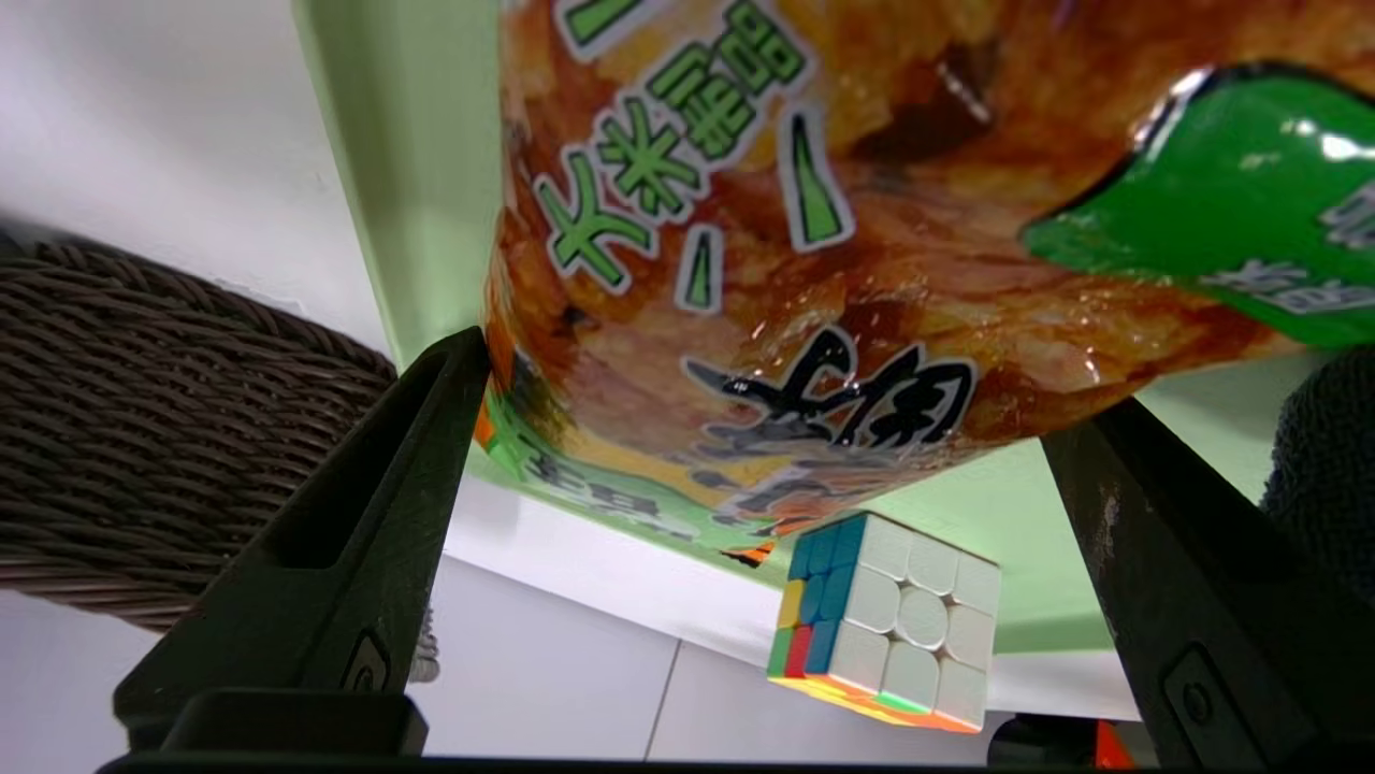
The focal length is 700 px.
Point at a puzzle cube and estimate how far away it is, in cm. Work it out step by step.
Pixel: (889, 598)
Opposite edges: (783, 596), (992, 641)
Size in pixels = sqrt((992 - 783)**2 + (641 - 596)**2) = 214 px
Actual size ~ 7.4 cm
Depth = focal length * actual size / size in pixels = 700 * 7.4 / 214 = 24.2 cm
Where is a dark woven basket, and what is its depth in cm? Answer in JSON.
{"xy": [184, 396], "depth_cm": 21.2}
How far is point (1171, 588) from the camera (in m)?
0.077
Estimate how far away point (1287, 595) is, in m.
0.069
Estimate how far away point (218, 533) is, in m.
0.194
